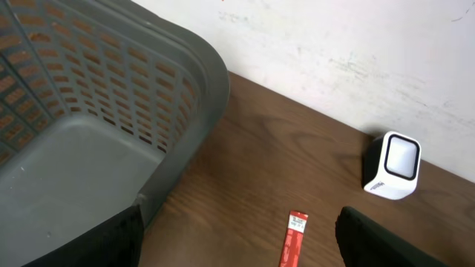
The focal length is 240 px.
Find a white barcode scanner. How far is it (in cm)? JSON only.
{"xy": [391, 159], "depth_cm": 48.5}
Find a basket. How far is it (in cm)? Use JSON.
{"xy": [114, 80], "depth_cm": 32.4}
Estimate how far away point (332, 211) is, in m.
0.48
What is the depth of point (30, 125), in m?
0.37
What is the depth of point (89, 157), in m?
0.40
